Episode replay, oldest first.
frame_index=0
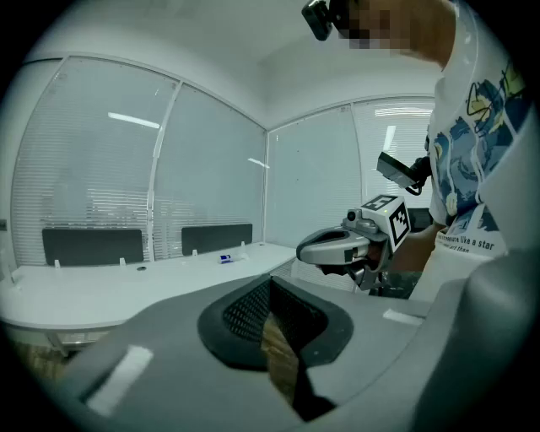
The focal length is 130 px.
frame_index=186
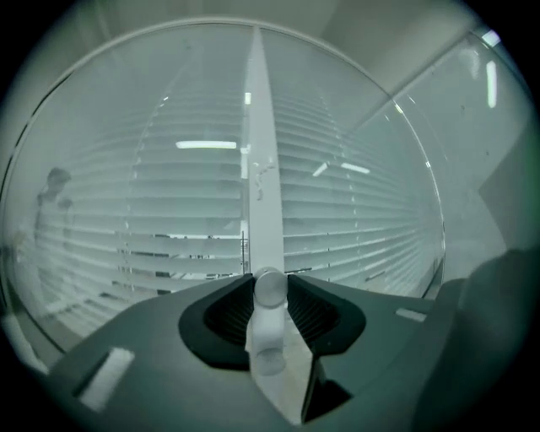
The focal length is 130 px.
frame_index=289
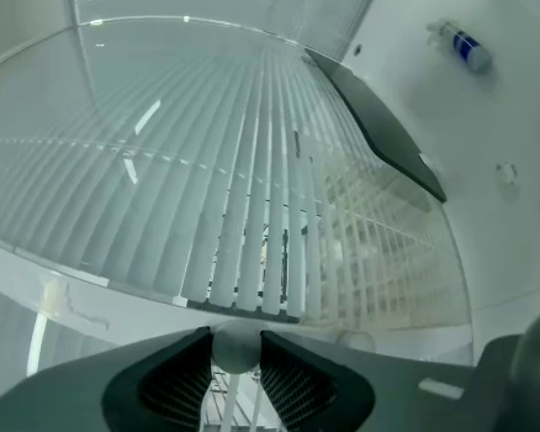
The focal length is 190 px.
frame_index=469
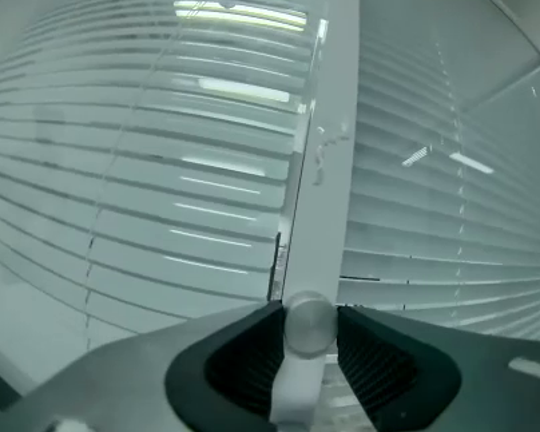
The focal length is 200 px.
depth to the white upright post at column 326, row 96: 0.14 m.
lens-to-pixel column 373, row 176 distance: 0.16 m.
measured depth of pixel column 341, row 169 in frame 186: 0.22 m.
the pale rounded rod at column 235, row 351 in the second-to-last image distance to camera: 0.09 m.
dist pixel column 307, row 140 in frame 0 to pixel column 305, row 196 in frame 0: 0.67 m.
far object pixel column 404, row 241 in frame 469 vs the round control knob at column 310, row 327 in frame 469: Pixel column 404, row 241 in frame 469.
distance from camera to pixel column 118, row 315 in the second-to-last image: 0.09 m.
